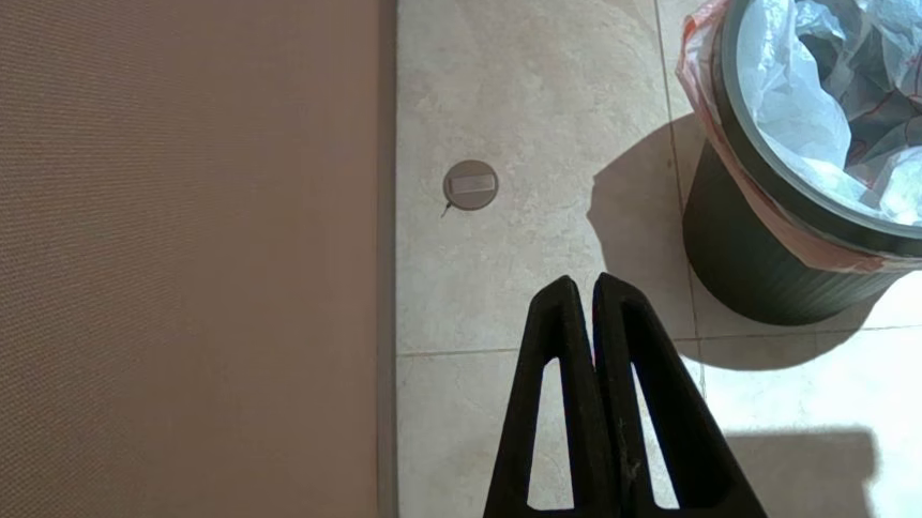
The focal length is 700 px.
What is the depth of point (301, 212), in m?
0.48
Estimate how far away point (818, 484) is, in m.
0.64
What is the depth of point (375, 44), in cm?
70.3
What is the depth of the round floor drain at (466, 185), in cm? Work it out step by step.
True span ≈ 5.8 cm
Edge pixels: (443, 185), (497, 185)
Span in pixels = 497 − 443 = 54 px
Depth = focal length × true span / span in pixels = 700 × 5.8 / 54 = 75.2 cm
